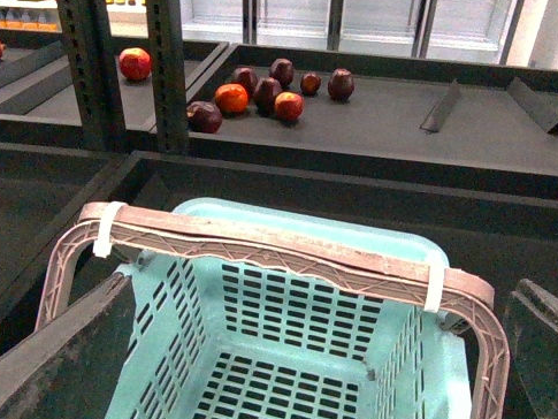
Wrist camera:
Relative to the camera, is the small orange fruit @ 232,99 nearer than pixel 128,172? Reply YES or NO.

NO.

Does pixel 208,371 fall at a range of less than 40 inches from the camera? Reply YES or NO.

YES.

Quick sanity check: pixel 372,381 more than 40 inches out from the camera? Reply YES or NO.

NO.

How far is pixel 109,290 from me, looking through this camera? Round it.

9 centimeters.

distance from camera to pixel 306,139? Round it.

111 centimeters.

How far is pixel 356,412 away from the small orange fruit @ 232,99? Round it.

90 centimeters.

